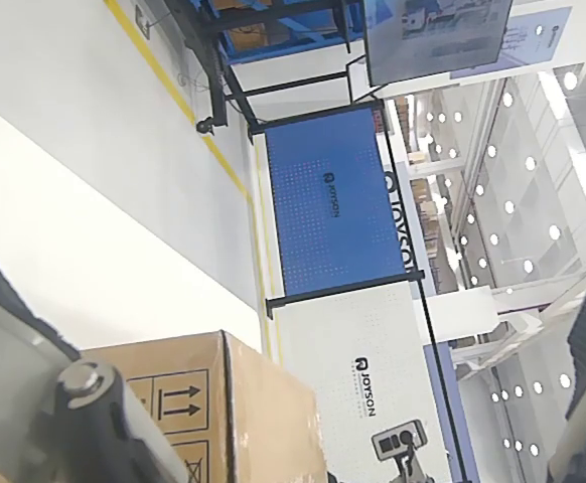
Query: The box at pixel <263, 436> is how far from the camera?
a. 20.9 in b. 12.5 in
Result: b
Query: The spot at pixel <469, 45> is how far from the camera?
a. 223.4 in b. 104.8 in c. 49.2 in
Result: b
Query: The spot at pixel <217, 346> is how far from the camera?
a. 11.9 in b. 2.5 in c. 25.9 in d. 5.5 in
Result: a
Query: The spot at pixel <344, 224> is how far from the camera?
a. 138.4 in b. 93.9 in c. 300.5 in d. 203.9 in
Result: a
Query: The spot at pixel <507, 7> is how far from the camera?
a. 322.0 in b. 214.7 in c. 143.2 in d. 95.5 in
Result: d
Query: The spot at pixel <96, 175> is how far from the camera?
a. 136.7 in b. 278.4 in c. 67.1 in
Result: c
